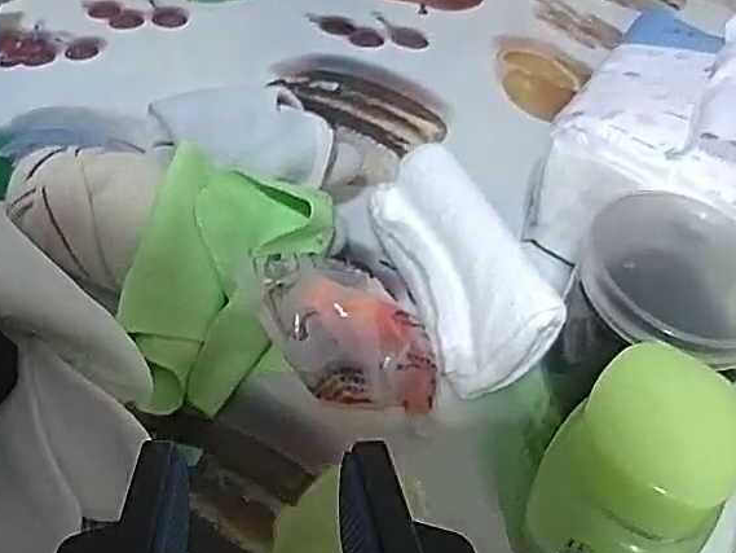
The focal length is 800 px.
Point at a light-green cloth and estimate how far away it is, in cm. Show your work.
Position in the image: (212, 219)
Endpoints: (171, 412), (257, 178)
Span in pixels = √((257 - 171)² + (412 - 178)²) = 249 px
Actual span ≈ 8.3 cm
Depth = focal length × actual span / span in pixels = 800 × 8.3 / 249 = 26.7 cm
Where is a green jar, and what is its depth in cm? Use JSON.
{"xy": [637, 475], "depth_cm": 17.2}
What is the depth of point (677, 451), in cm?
17.3
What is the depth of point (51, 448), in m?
0.148
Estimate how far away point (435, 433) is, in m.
0.251
